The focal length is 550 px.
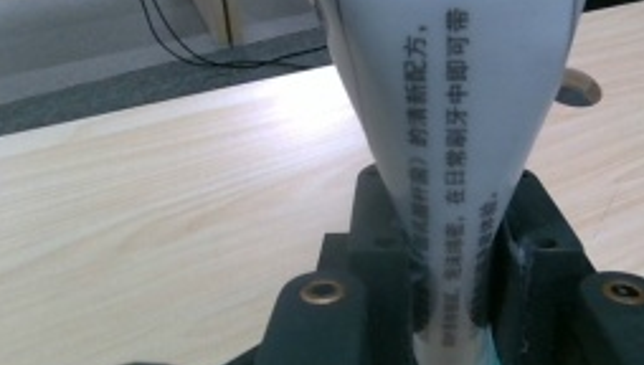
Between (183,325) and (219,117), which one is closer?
(183,325)

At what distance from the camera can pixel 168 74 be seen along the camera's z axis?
1.425m

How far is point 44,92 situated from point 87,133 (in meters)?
1.147

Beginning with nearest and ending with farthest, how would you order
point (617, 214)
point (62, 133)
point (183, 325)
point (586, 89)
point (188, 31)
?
1. point (183, 325)
2. point (617, 214)
3. point (62, 133)
4. point (586, 89)
5. point (188, 31)

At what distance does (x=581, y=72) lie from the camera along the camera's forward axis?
1.335 feet

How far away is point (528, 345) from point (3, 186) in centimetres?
32.9

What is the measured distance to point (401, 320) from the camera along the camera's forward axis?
8.0 centimetres

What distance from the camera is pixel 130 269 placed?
293mm

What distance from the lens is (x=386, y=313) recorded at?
0.079 metres

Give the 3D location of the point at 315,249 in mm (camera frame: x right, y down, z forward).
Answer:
(-2, 36, 298)

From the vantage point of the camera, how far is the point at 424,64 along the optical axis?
0.212 ft

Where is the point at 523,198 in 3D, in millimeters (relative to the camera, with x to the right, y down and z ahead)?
(34, 3, 89)

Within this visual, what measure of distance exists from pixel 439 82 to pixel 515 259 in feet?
0.097

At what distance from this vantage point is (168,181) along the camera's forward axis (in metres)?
0.334

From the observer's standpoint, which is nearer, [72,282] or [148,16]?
[72,282]

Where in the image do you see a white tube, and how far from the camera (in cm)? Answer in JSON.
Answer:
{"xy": [450, 57], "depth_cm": 6.3}

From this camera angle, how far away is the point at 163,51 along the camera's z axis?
1.485 meters

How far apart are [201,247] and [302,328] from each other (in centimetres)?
24.3
